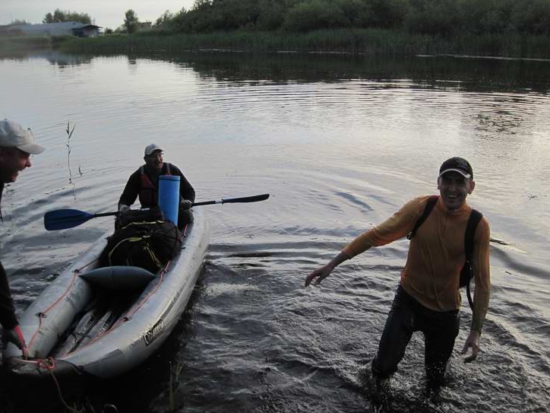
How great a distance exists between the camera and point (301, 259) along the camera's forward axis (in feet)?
24.0

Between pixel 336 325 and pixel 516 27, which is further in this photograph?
pixel 516 27

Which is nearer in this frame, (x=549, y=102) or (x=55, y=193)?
(x=55, y=193)

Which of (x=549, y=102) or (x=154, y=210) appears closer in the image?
(x=154, y=210)

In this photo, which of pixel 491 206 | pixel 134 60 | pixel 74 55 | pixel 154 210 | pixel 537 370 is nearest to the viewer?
pixel 537 370

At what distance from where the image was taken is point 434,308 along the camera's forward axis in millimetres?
3907

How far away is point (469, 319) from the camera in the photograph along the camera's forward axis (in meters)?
5.61

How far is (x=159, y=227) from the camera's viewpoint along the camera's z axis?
606 cm

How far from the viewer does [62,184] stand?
10.8m

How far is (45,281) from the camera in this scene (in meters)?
6.66

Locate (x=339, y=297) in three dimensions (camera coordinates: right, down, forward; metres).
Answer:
(0.75, 1.06, 6.18)

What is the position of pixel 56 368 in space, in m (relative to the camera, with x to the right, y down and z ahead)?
(-1.60, 1.19, 3.93)

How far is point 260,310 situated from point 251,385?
1.36m

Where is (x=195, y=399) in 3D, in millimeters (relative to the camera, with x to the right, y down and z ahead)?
(-665, 1619, 4485)

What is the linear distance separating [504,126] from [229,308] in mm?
11943

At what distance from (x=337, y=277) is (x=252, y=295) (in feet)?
3.75

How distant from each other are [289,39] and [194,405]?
1772 inches

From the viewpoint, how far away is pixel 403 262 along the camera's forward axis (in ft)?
23.2

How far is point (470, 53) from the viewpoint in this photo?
1473 inches

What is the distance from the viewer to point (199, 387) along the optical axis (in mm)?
4648

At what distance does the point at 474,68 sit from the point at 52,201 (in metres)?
25.9

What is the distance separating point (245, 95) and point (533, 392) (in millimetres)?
18680

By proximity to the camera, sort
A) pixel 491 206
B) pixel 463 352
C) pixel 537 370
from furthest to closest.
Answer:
pixel 491 206 → pixel 537 370 → pixel 463 352
